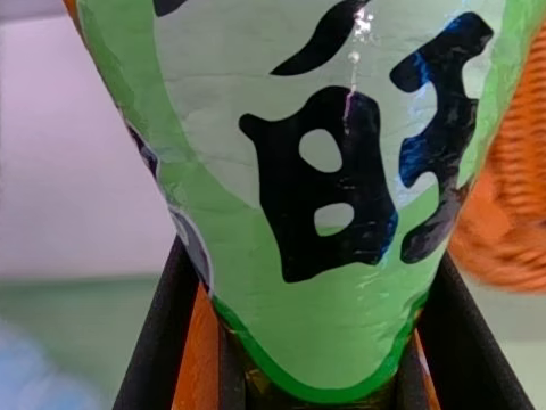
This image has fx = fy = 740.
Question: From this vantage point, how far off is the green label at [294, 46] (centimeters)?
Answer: 6.2 centimeters.

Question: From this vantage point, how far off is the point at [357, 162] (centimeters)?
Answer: 6.7 centimeters.

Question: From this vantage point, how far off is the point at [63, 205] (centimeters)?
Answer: 40.7 centimeters.

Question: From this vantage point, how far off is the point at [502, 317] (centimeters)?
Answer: 35.2 centimeters.

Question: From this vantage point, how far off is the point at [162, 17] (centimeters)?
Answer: 6.3 centimeters.

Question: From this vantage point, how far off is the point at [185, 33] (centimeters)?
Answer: 6.3 centimeters.

